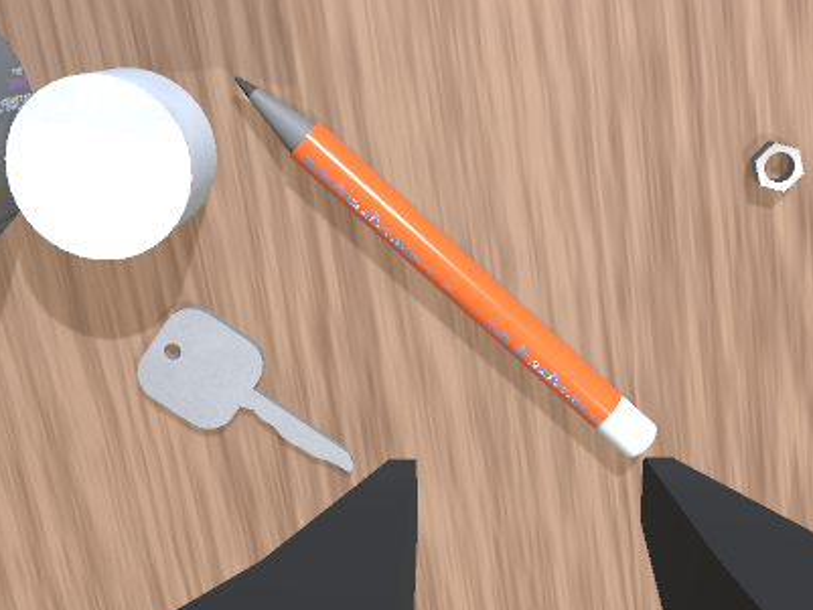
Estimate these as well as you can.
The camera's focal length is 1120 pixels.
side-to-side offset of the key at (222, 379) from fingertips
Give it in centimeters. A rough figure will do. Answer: 6cm to the left, roughly.
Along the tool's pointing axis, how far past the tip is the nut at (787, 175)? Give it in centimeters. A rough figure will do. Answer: About 12cm along the axis.
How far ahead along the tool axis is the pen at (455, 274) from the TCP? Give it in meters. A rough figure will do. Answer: Estimated 0.12m.
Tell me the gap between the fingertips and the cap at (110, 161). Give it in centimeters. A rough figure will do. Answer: Estimated at 13cm.
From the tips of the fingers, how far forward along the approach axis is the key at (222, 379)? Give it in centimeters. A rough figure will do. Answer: About 12cm.
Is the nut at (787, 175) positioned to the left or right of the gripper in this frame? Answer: Confirmed: right.
